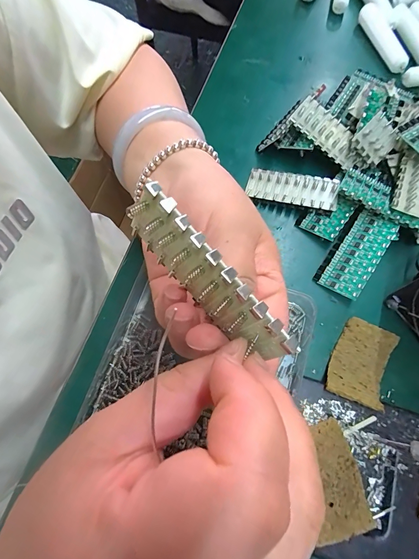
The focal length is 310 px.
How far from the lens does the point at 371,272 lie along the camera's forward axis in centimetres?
24.2

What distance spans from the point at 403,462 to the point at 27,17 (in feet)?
1.168

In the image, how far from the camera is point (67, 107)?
0.223 metres

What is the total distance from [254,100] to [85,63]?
6.89 inches

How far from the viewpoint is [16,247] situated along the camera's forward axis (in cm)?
20.0

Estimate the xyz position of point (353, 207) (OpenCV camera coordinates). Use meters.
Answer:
(0.121, -0.060, 0.260)

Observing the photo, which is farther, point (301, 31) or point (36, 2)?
point (301, 31)

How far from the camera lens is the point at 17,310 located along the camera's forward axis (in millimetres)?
204

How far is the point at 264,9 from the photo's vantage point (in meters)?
0.360

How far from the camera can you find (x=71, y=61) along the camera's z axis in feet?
0.668

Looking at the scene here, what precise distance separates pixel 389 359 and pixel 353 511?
0.352 feet

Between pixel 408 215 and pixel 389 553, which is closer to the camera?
pixel 389 553

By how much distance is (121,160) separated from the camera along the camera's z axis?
212mm

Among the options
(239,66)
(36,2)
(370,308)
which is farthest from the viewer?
(239,66)

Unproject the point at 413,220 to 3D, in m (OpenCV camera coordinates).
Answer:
(0.160, -0.046, 0.243)

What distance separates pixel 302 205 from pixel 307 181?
0.024m

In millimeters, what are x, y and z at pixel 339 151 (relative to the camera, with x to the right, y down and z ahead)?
(113, -110, 267)

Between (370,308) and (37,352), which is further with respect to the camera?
(370,308)

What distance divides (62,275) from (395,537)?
270 mm

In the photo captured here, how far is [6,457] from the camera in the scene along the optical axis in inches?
7.99

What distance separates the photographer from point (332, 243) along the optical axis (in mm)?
257

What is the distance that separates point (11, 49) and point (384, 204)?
0.902ft

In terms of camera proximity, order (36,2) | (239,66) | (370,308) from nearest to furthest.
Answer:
(36,2)
(370,308)
(239,66)
